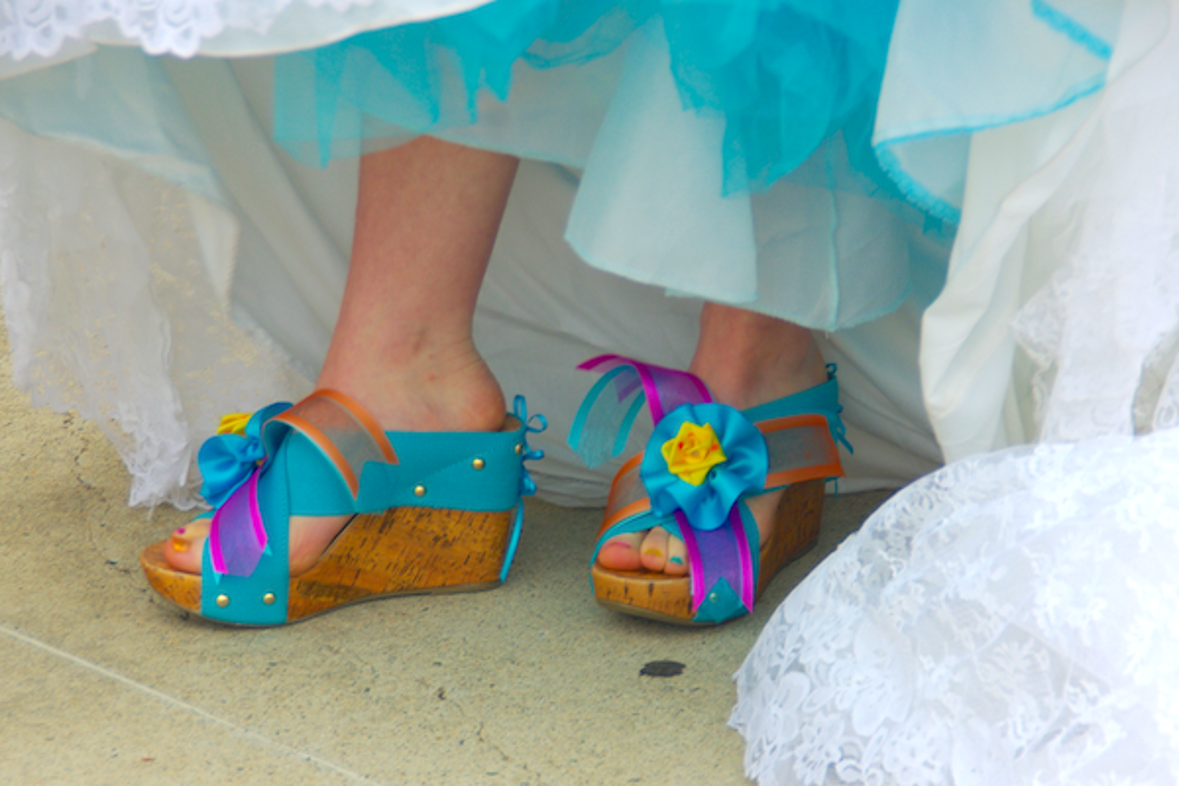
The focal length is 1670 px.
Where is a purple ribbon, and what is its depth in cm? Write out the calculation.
Pixel: (238, 531)
Edge pixels: (230, 574), (254, 470)
Size in pixels = √((254 - 230)² + (574 - 470)²) = 107 px
Real size ≈ 6.5 cm
Distance = focal length · real size / size in pixels = 1670 · 6.5 / 107 = 101.4 cm
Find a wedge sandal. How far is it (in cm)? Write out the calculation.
Pixel: (368, 482)
Edge pixels: (144, 553), (529, 478)
Size in pixels = √((529 - 144)² + (553 - 478)²) = 392 px
Real size ≈ 24.7 cm
Distance = focal length · real size / size in pixels = 1670 · 24.7 / 392 = 105.2 cm
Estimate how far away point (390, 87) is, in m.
0.952
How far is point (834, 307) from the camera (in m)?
1.028
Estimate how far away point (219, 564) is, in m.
1.016
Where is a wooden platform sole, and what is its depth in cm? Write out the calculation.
Pixel: (376, 562)
Edge pixels: (156, 590), (505, 543)
Size in pixels = √((505 - 156)² + (590 - 543)²) = 352 px
Real size ≈ 22.6 cm
Distance = focal length · real size / size in pixels = 1670 · 22.6 / 352 = 107.2 cm
